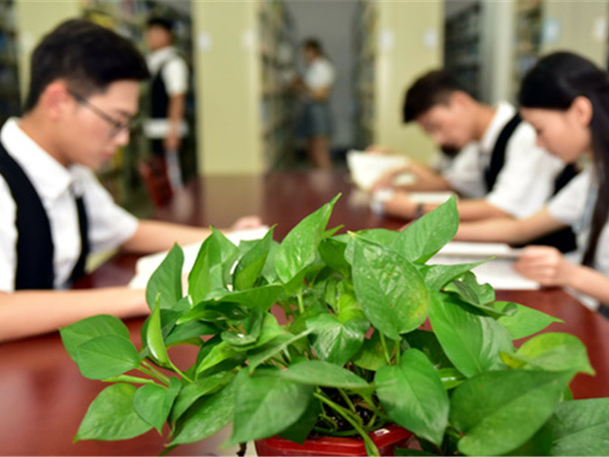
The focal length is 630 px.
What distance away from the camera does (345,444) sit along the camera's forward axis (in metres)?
0.44

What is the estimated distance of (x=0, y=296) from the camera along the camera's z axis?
3.33 feet

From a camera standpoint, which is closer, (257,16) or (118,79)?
(118,79)

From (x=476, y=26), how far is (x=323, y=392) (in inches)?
275

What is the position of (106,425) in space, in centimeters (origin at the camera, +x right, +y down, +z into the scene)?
(-14, 14, 45)

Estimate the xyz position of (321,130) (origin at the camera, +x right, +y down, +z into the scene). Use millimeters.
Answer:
(193, -1085, 6986)

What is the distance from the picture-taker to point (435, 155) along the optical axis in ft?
13.9

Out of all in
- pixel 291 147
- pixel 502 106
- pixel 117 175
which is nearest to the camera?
pixel 502 106

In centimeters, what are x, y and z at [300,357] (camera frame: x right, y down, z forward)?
(0, 8, 42)

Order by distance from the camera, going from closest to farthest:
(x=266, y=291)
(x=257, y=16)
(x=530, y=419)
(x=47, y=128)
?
(x=530, y=419), (x=266, y=291), (x=47, y=128), (x=257, y=16)

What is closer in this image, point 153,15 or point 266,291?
point 266,291

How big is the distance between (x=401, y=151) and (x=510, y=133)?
2.32 meters

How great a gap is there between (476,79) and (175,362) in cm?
639

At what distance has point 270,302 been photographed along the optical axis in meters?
0.44

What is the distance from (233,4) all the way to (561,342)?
4.41 meters

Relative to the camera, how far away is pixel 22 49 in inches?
170

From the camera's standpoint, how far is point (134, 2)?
591 cm

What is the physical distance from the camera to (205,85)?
181 inches

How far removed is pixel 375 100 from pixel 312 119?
2.11m

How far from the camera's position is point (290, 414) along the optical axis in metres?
0.37

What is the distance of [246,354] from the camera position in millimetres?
426

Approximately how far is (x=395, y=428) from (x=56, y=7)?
445 cm

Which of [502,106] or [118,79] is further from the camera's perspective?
[502,106]
